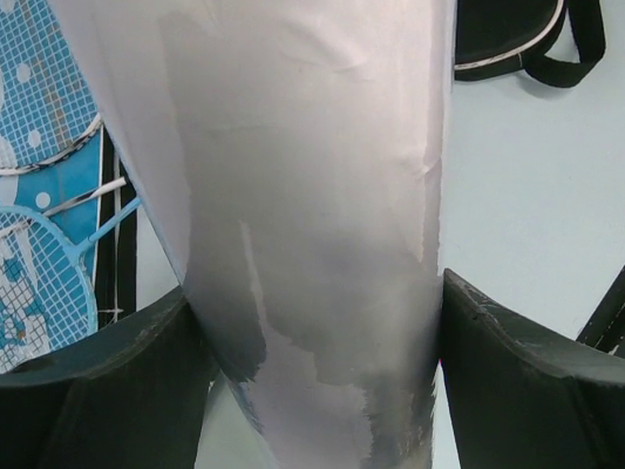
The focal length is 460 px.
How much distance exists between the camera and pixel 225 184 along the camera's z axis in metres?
0.077

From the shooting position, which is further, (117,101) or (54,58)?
(54,58)

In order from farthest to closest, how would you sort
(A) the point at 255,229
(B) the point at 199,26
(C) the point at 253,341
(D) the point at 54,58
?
(D) the point at 54,58
(C) the point at 253,341
(A) the point at 255,229
(B) the point at 199,26

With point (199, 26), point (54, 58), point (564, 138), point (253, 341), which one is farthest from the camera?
point (54, 58)

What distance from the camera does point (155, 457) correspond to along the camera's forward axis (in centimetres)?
8.9

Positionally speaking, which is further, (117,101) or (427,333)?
(427,333)

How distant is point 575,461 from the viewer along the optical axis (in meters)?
0.063

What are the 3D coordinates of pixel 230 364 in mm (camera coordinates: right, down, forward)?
(-20, 32, 115)

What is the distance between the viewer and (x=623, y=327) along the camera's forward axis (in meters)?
0.299

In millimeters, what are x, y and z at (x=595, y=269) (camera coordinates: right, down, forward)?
(195, 24, 305)

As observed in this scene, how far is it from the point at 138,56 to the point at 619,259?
0.334 meters

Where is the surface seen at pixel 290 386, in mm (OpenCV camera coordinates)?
(-5, 36, 109)

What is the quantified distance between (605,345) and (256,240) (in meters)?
0.314

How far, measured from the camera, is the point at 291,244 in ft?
0.272

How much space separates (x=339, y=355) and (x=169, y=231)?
45 mm

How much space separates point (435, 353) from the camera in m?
0.125

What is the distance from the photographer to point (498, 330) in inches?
3.59

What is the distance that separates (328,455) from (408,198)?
80 mm

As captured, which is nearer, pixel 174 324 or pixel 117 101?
pixel 117 101

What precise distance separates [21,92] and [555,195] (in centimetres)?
49.6

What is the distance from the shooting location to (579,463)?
62mm

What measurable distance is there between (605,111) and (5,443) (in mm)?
354

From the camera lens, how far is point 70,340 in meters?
0.441
